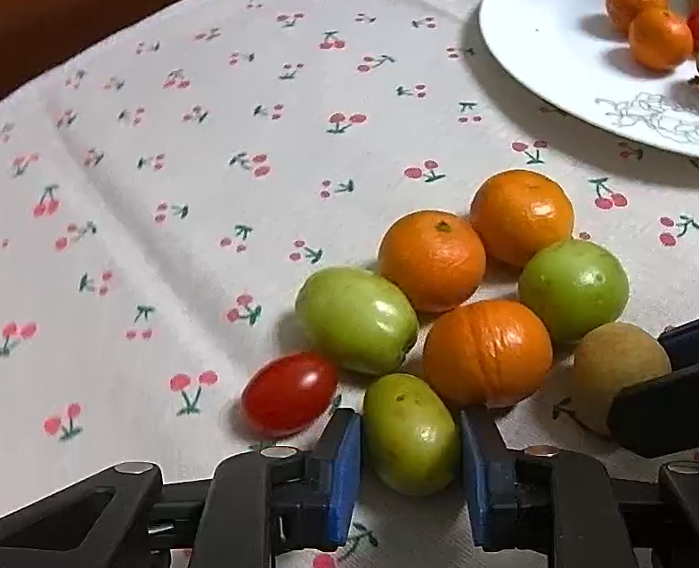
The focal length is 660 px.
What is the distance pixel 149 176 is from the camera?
9.95 inches

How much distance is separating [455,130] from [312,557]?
6.74 inches

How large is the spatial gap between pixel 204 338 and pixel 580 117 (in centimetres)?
17.0

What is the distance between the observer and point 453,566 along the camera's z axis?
148 mm

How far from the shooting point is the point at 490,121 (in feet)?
0.842

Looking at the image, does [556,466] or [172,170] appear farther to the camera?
[172,170]

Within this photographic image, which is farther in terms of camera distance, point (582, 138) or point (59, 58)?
point (59, 58)

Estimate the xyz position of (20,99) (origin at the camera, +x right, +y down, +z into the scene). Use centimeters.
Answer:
(-17.1, -9.2, 30.3)

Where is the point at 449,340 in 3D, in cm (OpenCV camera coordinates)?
(2.5, 1.4, 16.3)

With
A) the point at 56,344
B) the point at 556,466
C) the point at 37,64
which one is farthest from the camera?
the point at 37,64

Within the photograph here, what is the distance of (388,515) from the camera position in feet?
0.518

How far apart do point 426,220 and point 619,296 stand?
5.9cm

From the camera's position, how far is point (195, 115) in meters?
0.277

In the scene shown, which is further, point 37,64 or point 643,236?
point 37,64

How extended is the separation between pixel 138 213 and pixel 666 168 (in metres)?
0.200

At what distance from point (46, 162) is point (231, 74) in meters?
0.094

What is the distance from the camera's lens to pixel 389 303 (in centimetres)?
17.9

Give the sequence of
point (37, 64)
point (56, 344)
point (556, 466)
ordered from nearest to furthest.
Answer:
point (556, 466) → point (56, 344) → point (37, 64)

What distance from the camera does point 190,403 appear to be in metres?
0.187

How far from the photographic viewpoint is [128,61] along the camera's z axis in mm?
312

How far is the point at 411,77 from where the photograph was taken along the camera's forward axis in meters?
0.282

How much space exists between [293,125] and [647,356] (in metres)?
0.171

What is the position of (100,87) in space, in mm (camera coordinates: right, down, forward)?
(-124, -94, 300)
